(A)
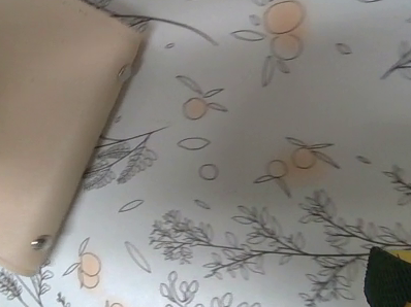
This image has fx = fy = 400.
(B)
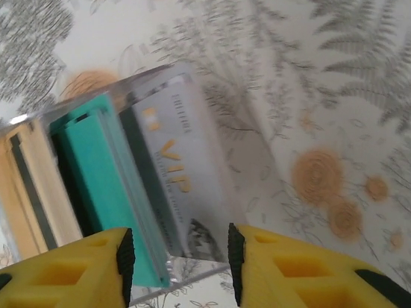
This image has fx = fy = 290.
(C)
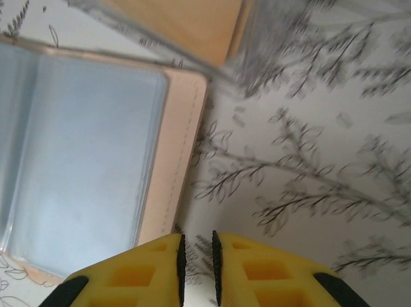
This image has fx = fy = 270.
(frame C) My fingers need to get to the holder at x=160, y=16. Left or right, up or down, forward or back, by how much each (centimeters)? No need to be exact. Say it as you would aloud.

Left: one centimetre, up: seven centimetres, forward: four centimetres.

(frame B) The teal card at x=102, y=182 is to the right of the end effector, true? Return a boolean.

False

